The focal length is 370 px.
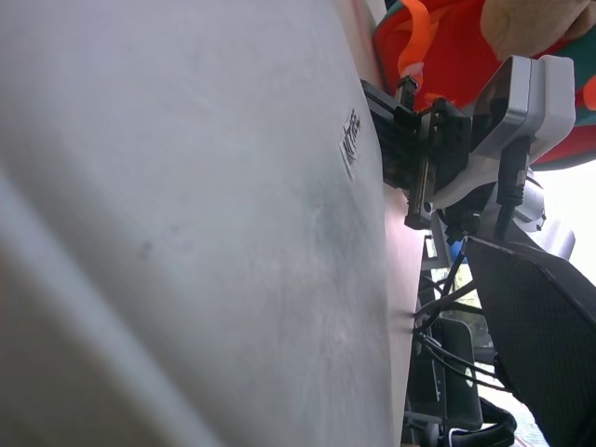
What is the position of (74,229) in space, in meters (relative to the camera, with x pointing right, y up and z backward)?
(-0.033, -0.001, -0.054)

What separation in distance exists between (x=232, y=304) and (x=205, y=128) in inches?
1.55

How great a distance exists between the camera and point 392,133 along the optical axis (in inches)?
8.57

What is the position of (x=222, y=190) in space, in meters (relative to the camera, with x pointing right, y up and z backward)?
(-0.017, 0.008, -0.081)

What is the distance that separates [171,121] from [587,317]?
8.2 centimetres

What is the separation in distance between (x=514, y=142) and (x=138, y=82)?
0.485 ft

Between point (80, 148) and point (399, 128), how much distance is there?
0.193 meters

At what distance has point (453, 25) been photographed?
0.356 meters

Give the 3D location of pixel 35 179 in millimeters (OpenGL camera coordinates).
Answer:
(-37, 7, -51)

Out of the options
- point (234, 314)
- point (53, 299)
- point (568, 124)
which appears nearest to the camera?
point (53, 299)

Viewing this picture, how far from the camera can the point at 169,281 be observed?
0.064 meters

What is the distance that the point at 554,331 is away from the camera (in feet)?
0.211

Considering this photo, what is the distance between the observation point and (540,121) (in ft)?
0.468

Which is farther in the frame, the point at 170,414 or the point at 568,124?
the point at 568,124

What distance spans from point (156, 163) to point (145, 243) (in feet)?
0.051

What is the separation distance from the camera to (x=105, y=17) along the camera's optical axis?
68mm

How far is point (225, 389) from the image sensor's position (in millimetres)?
68

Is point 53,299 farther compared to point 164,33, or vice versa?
point 164,33

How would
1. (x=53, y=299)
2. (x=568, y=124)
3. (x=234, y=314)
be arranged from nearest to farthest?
(x=53, y=299)
(x=234, y=314)
(x=568, y=124)

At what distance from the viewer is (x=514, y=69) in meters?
0.146

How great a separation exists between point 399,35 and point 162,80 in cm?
36.6

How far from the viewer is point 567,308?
6.2 centimetres
